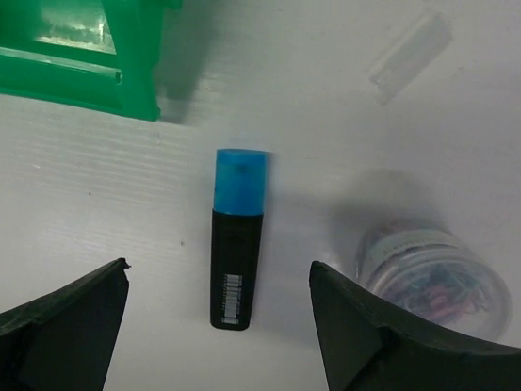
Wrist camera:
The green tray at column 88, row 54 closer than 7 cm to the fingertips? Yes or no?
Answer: no
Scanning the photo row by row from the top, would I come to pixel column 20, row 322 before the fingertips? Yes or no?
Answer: no
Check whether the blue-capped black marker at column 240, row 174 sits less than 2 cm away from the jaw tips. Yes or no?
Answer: no
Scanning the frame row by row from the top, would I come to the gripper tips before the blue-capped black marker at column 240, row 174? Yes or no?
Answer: no
